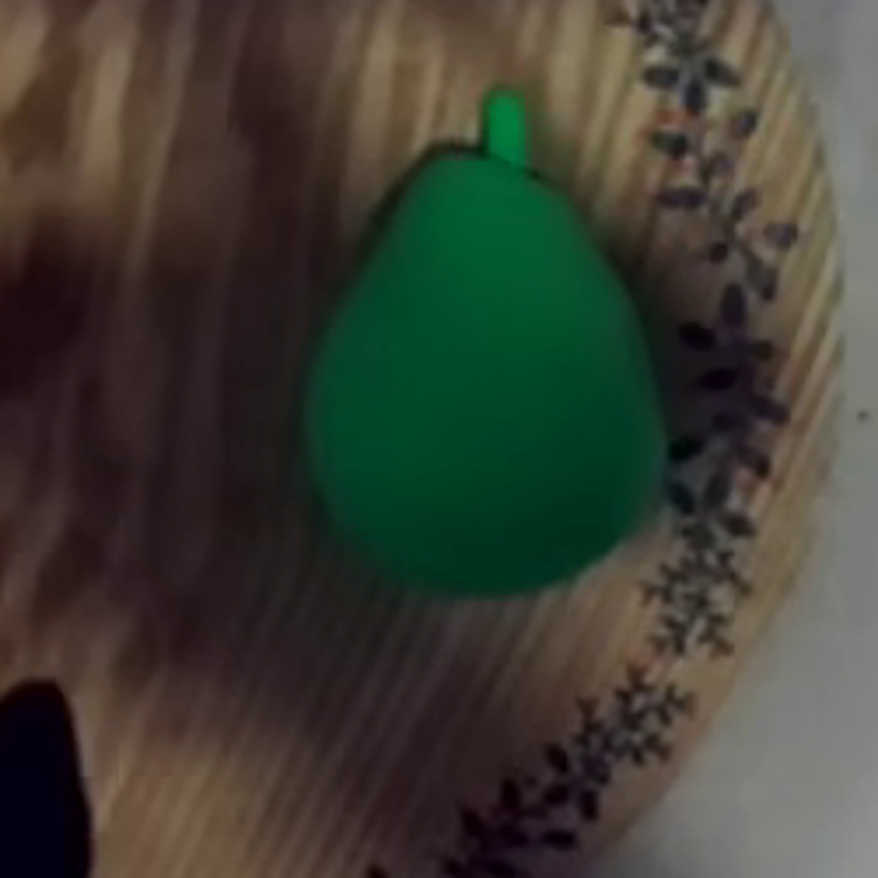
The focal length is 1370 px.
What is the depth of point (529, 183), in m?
0.245
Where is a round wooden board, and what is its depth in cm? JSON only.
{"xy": [26, 36], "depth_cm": 25.3}
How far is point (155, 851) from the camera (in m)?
0.287
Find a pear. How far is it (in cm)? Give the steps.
Location: (480, 386)
Edge pixels: (382, 234), (575, 571)
Span in pixels = sqrt((575 - 382)^2 + (571 - 234)^2) = 388 px
Physical span: about 6.7 cm
Depth = focal length * physical span / span in pixels = 1370 * 6.7 / 388 = 23.7 cm
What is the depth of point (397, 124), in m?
0.260
